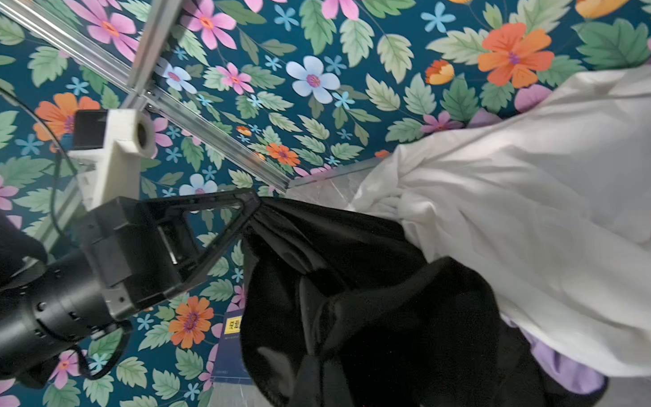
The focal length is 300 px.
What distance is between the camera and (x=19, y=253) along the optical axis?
19.1cm

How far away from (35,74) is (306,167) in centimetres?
55.0

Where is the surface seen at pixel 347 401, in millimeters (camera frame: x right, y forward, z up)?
(5, 72, -44)

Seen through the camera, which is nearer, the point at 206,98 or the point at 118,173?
the point at 118,173

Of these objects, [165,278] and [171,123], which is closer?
[165,278]

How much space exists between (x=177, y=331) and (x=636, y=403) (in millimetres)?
708

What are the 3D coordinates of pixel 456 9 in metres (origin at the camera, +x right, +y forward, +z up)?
(0.139, 0.321, 0.194)

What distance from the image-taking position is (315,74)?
0.462 meters

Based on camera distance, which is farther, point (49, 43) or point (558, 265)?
point (49, 43)

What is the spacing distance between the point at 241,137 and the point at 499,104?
21.05 inches

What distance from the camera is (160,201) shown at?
213 millimetres

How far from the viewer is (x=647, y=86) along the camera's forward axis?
206 mm

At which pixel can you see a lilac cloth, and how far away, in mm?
(566,372), 223 mm

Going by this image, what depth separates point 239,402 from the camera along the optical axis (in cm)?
53.8

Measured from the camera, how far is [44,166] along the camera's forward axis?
1.751 ft

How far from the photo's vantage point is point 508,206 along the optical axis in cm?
24.7

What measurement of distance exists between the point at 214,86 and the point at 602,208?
578 millimetres

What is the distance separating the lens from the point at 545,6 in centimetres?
29.2
